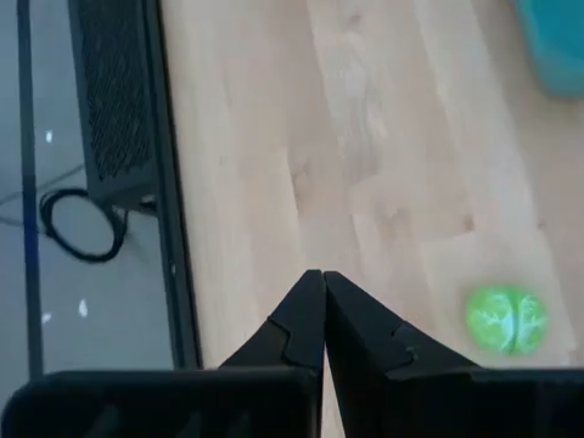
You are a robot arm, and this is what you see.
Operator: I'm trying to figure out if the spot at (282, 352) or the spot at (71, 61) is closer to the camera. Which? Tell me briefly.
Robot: It's the spot at (282, 352).
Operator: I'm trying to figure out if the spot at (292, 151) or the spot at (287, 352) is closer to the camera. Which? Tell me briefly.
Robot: It's the spot at (287, 352).
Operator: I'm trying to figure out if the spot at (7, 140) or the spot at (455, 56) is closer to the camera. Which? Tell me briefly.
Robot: It's the spot at (455, 56).
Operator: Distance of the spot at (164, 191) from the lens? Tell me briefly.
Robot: The spot at (164, 191) sits about 0.383m away.
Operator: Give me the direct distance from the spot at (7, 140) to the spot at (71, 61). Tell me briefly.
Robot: 0.449m or so.
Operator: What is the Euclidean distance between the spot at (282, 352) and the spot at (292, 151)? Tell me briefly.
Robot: It's about 0.318m.
